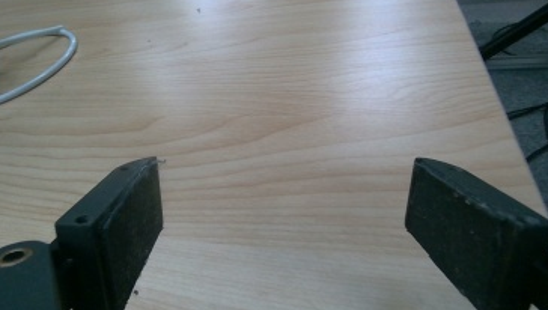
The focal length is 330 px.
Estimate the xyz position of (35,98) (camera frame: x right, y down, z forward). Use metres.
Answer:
(-0.197, -0.047, 0.259)

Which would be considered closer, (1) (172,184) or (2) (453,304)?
(2) (453,304)

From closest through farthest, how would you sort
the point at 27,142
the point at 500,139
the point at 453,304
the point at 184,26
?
the point at 453,304, the point at 500,139, the point at 27,142, the point at 184,26

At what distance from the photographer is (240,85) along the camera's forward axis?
0.23 meters

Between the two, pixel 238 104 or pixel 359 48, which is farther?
pixel 359 48

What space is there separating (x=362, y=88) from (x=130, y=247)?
0.17 meters

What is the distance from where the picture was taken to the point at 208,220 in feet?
0.51

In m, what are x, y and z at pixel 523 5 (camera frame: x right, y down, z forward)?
(1.052, -0.634, 1.441)

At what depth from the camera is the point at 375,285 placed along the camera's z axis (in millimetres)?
127

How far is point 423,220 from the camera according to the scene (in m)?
0.09

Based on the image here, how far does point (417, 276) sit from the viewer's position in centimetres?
12.7

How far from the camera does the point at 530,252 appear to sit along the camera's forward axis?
0.219 feet

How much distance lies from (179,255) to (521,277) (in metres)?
0.12

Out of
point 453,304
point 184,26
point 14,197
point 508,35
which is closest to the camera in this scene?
point 453,304

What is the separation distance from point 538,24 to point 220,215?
1308 millimetres

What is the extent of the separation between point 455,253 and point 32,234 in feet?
0.63

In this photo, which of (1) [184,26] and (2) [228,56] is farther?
(1) [184,26]

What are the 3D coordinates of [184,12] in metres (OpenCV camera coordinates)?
(-0.090, -0.143, 0.325)

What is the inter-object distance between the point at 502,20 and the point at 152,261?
170.1cm

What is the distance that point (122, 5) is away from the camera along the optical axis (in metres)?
0.37

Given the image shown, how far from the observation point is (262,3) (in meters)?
0.31

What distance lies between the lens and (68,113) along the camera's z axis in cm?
23.6

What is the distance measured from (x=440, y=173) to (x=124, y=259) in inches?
3.25
